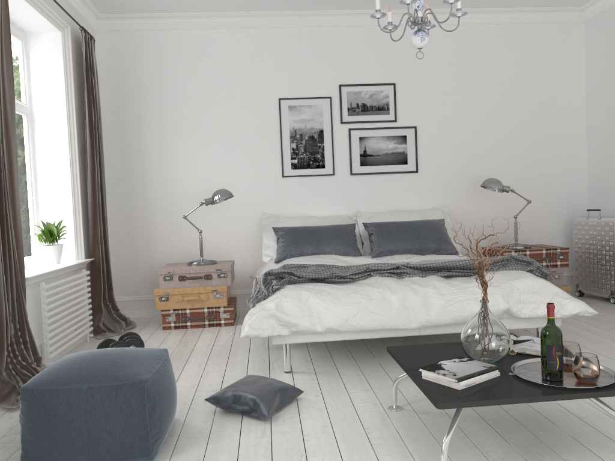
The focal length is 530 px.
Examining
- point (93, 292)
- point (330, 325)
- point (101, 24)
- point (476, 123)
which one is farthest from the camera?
point (476, 123)

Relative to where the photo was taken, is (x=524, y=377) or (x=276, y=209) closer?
(x=524, y=377)

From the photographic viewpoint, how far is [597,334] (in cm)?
399

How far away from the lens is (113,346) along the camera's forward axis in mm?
3663

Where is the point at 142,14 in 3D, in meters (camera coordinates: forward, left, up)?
(5.26, 1.63, 2.13)

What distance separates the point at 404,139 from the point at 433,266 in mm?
2191

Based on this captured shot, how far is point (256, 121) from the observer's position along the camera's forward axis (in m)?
5.47

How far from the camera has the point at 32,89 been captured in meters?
4.49

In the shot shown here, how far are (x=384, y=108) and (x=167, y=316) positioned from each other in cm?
301

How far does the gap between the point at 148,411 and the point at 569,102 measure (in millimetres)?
5382

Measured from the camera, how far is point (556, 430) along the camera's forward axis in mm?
2372

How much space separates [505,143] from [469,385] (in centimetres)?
419

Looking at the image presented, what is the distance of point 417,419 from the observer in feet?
8.41

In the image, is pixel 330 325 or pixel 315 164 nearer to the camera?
pixel 330 325

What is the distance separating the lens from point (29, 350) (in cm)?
324

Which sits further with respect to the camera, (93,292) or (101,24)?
(101,24)

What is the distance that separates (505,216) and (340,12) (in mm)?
2754

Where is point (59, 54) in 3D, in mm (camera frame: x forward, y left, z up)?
(4495, 2096, 1482)

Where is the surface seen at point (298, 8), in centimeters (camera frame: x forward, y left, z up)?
(531, 9, 221)

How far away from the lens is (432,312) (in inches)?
129

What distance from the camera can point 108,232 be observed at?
5393mm

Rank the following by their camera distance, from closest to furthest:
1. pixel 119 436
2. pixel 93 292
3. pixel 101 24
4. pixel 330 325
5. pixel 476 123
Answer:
pixel 119 436 < pixel 330 325 < pixel 93 292 < pixel 101 24 < pixel 476 123

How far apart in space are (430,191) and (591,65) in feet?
7.02
